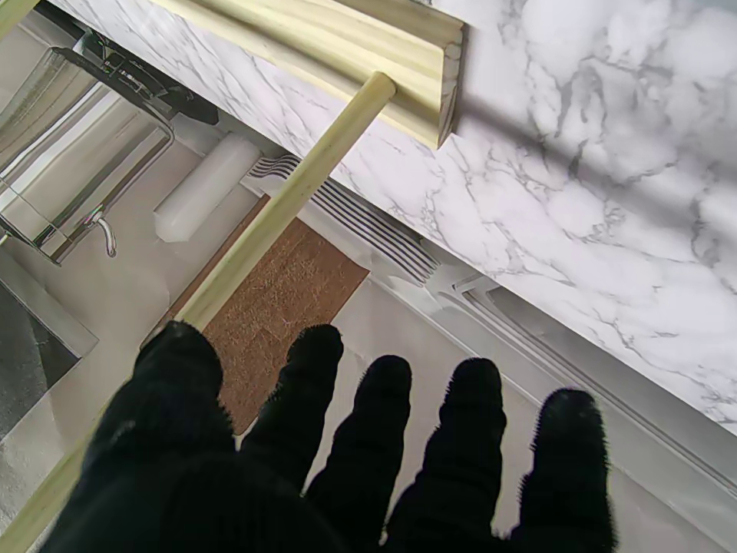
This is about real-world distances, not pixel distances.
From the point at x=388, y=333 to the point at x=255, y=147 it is 11.3 inches.
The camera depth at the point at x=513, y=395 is 18.2 inches.
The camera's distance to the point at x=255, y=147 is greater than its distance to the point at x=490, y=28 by 13.8 inches.
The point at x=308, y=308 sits 18.8 inches from the camera.
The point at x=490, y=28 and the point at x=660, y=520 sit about 19.8 inches from each other.
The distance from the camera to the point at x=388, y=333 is 18.6 inches.
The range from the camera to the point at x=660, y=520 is 17.5 inches.
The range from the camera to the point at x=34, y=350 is 17.9 inches.
